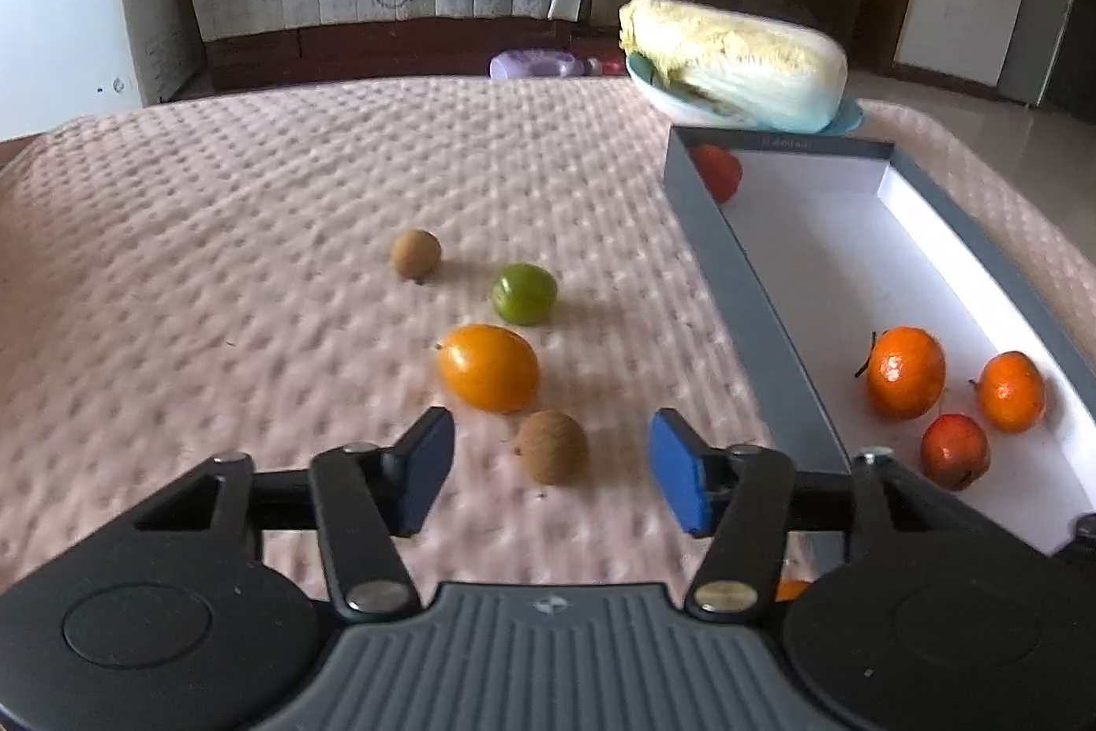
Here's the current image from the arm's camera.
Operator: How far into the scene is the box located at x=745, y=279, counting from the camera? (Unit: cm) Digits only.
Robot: 24.2
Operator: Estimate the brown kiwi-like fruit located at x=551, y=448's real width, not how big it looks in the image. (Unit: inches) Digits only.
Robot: 1.0
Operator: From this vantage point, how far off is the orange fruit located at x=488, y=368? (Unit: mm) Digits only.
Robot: 213
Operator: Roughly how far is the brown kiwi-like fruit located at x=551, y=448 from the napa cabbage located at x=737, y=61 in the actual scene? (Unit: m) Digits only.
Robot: 0.349
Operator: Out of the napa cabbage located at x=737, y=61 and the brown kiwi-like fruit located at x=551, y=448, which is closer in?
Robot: brown kiwi-like fruit
